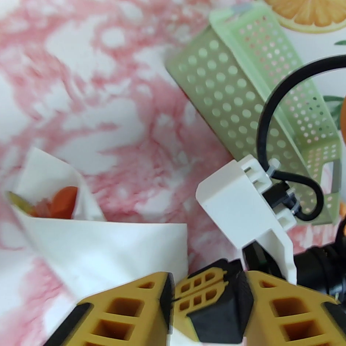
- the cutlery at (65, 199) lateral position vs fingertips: 8.6 centimeters left
